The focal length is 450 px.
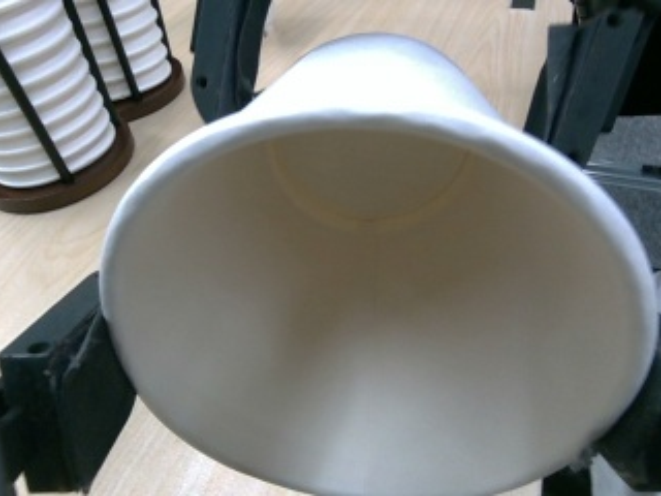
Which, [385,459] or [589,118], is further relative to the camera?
[589,118]

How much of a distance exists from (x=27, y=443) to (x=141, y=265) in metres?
0.029

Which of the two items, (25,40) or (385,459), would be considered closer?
(385,459)

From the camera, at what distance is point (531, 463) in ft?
0.232

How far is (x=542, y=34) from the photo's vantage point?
344 mm

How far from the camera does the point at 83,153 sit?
0.813ft

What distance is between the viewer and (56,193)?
242 mm

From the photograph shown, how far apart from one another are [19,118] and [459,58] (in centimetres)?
28.3

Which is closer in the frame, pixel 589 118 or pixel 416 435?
pixel 416 435

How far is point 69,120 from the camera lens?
0.234 metres

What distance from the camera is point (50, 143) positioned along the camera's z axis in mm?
228

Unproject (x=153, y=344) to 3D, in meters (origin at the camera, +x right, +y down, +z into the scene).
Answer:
(-0.029, 0.016, 0.072)

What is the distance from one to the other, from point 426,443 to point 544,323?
2.9 centimetres

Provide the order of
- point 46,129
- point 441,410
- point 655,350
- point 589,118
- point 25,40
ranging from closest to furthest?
point 655,350, point 441,410, point 589,118, point 25,40, point 46,129

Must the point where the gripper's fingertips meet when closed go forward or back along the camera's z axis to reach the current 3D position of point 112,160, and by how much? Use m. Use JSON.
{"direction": "forward", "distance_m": 0.144}

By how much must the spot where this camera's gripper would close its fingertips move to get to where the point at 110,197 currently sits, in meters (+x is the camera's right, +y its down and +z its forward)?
(-0.129, -0.037, 0.138)

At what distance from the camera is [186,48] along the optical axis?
36.5cm

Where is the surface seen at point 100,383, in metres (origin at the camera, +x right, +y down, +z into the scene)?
(-0.036, 0.021, 0.067)

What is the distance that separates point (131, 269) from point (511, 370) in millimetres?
65

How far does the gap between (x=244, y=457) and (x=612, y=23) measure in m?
0.118

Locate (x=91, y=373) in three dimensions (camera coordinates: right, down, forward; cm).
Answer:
(-3.6, 1.9, 6.4)

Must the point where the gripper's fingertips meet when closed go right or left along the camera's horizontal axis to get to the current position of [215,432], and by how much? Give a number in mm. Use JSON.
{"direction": "left", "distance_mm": 21}

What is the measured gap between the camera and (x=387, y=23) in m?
0.373

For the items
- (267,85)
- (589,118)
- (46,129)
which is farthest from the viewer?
(267,85)

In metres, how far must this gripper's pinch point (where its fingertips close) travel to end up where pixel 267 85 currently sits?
0.247

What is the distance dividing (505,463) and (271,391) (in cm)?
4.1

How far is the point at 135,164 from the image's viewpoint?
0.270 metres
